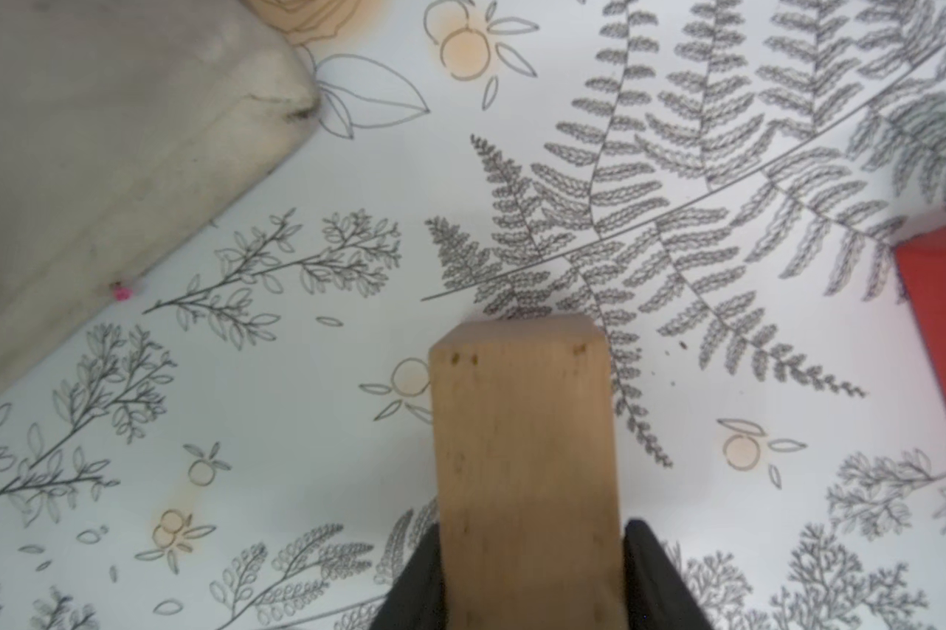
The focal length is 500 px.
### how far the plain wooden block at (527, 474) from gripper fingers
22 mm

